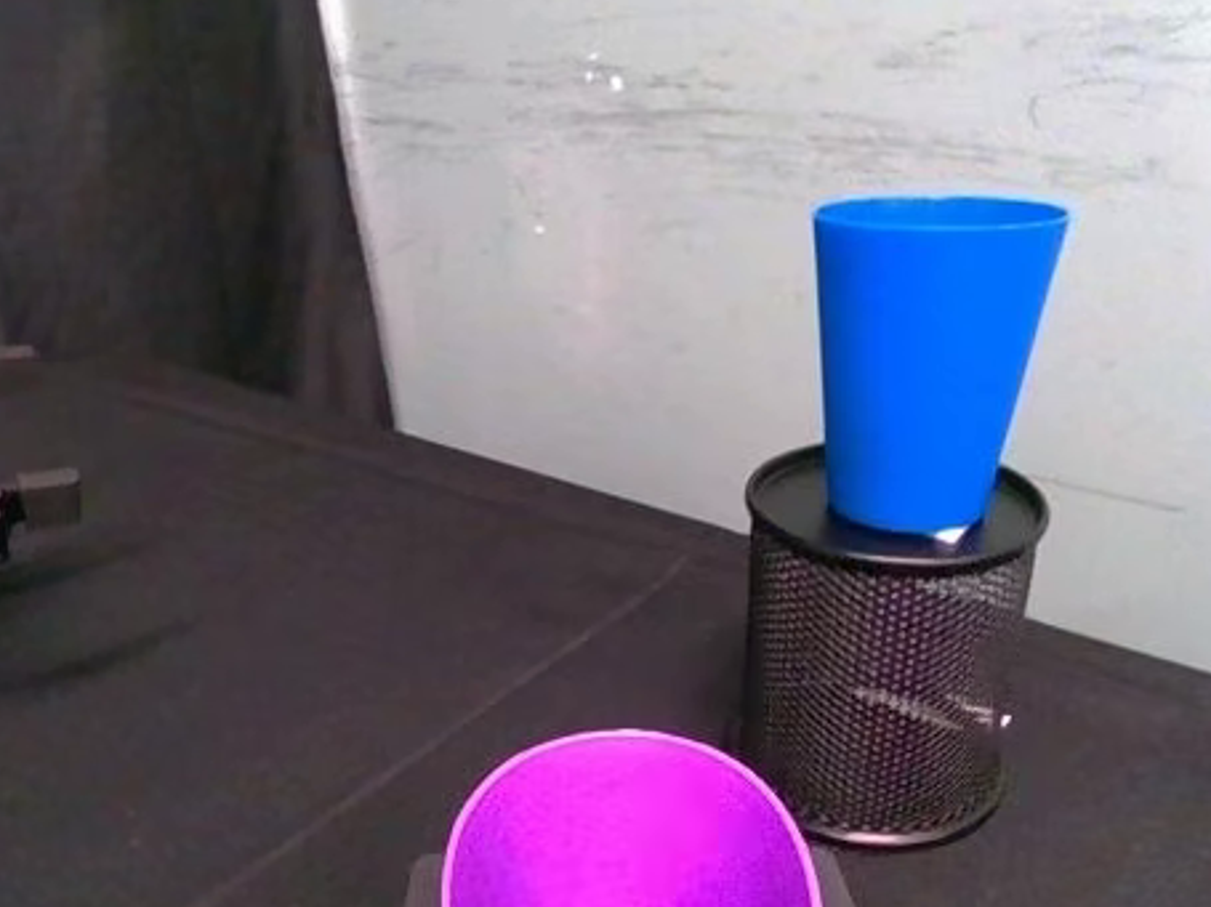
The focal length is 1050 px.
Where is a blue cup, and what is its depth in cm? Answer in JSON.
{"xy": [935, 283], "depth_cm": 25.0}
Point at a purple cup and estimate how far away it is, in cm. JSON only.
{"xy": [629, 876], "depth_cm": 17.1}
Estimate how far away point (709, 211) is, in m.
0.772
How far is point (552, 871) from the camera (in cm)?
16.9
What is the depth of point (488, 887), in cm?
16.2
